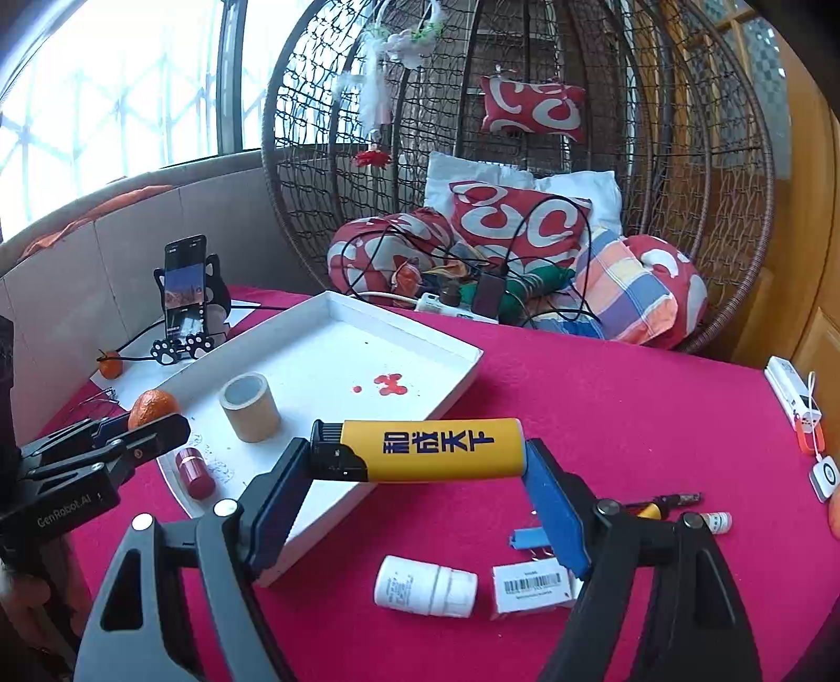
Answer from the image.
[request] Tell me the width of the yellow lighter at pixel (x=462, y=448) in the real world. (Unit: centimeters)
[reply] 2.2 centimeters wide.
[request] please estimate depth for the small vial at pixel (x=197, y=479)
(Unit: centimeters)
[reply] The small vial at pixel (x=197, y=479) sits about 20.9 centimeters away.
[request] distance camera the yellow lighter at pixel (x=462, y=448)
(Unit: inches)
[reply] About 4.3 inches from the camera.
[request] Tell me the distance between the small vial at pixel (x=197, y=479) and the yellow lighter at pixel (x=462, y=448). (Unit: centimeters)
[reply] Estimated: 23.4 centimeters.
